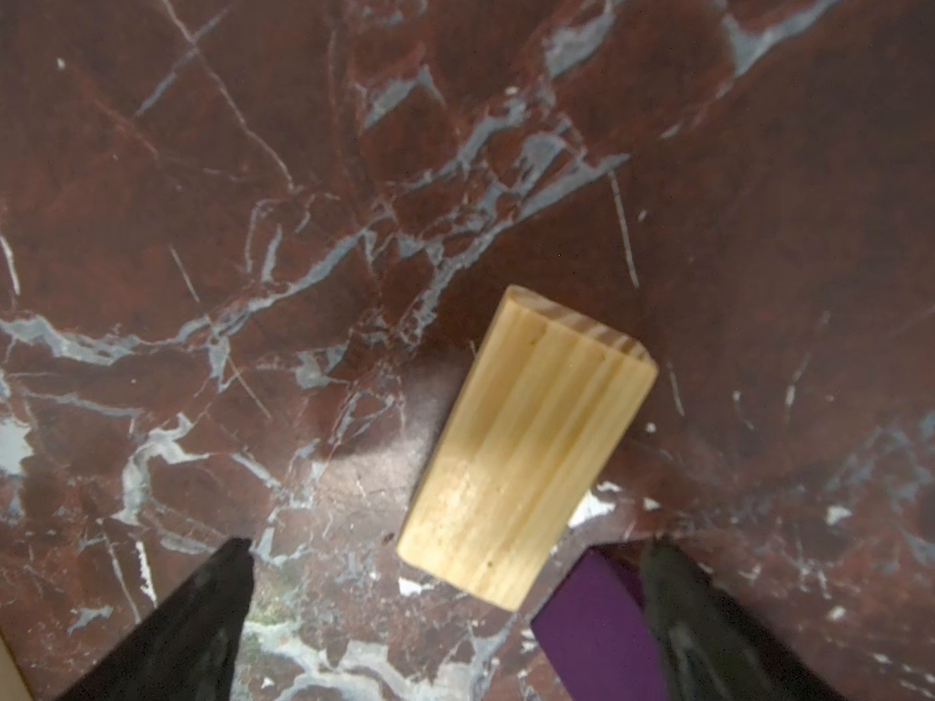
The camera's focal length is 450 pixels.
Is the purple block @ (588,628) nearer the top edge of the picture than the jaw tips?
no
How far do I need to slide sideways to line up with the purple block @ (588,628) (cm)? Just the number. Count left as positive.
-3.5
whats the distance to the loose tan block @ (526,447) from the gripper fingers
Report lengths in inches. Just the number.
1.2
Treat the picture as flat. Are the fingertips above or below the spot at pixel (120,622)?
above
